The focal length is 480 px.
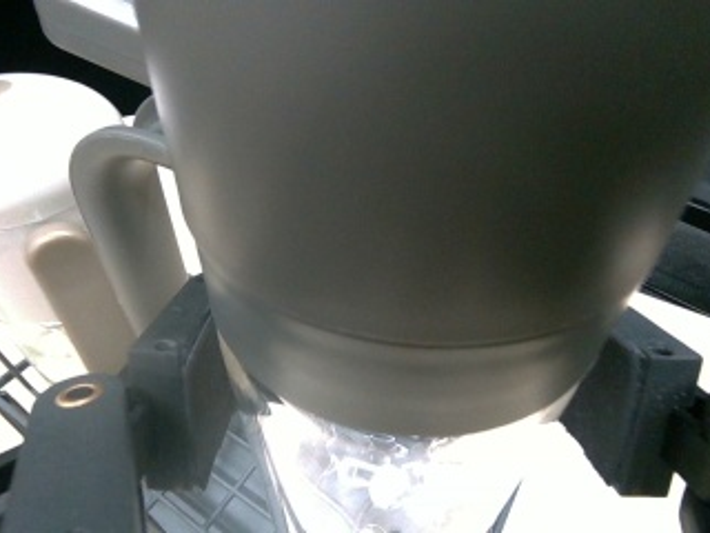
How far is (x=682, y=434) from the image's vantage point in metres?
0.070

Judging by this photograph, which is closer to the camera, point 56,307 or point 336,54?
point 336,54

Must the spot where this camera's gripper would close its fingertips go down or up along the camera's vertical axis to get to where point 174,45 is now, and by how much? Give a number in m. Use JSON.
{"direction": "up", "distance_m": 0.026}

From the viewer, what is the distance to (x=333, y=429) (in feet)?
0.214

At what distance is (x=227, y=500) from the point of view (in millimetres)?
243

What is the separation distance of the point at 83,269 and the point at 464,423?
9.6cm

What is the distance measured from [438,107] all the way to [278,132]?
0.013 m

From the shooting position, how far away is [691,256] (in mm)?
1334

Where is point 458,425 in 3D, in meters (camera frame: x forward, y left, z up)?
(0.061, -0.013, -0.020)

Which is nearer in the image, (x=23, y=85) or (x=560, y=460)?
(x=23, y=85)

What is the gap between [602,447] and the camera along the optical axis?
0.263ft

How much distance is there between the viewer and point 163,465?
2.84 inches

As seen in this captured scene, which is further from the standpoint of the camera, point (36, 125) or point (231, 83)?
point (36, 125)

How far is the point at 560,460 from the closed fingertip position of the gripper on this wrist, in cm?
21.7

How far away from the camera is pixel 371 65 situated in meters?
0.036

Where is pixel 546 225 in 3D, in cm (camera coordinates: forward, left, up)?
(4.4, -1.7, 0.4)

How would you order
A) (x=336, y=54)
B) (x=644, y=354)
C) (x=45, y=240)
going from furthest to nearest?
(x=45, y=240)
(x=644, y=354)
(x=336, y=54)

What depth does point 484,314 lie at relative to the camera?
0.050 meters

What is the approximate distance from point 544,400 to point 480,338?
0.020 meters

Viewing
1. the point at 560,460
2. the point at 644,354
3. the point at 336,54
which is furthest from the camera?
the point at 560,460

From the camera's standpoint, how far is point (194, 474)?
7.2 centimetres

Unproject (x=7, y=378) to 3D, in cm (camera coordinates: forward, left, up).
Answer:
(23.3, 17.2, -5.6)

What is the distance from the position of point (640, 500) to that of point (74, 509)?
29.3 centimetres

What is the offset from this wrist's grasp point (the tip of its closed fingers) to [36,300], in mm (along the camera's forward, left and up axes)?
(19, 95, -3)

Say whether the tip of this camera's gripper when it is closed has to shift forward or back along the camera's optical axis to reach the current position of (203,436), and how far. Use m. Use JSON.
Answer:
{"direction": "back", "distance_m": 0.038}
